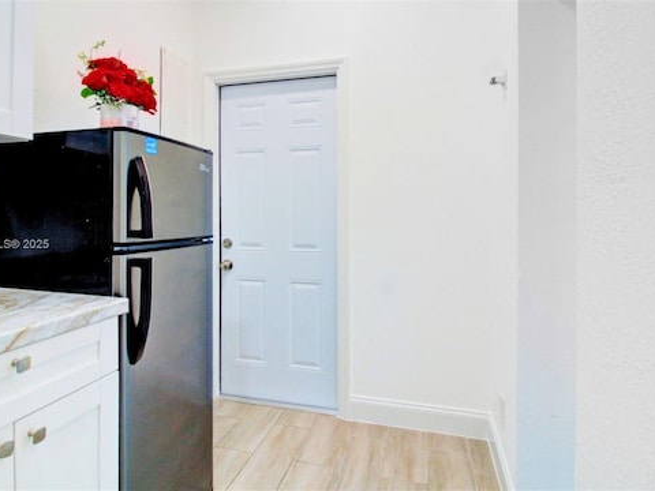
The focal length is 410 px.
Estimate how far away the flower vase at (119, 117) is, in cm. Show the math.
Endpoints: (99, 115), (139, 116)
Real span ≈ 14.5 cm
Span in the image = √((139 - 99)² + (116 - 115)²) = 40 px
Depth = focal length · real span / span in the image = 410 · 14.5 / 40 = 148.6 cm
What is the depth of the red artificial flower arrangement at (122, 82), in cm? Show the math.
Endpoints: (79, 54), (156, 113)
Real span ≈ 34.8 cm
Span in the image = √((156 - 79)² + (113 - 54)²) = 97 px
Depth = focal length · real span / span in the image = 410 · 34.8 / 97 = 147.1 cm
